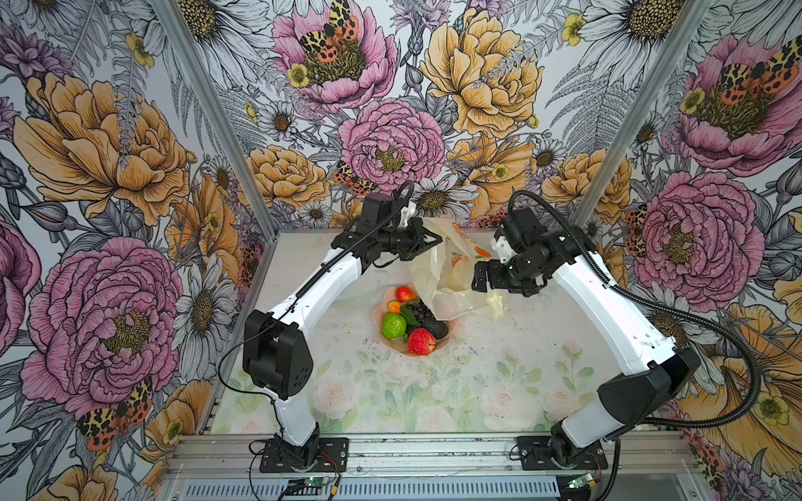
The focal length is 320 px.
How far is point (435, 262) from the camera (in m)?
0.776
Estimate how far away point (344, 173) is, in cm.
109.3
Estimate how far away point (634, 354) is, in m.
0.436
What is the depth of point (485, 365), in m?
0.902
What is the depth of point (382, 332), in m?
0.899
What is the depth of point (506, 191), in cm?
115.3
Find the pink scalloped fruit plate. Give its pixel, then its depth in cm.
(381, 308), 96.7 cm
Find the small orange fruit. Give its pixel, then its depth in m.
(394, 307), 0.947 m
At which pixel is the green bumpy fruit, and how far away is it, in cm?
(394, 325), 87.9 cm
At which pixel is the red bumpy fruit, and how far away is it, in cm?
(420, 342), 83.5 cm
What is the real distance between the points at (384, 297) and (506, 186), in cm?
59.2
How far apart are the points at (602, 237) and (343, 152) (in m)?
0.939
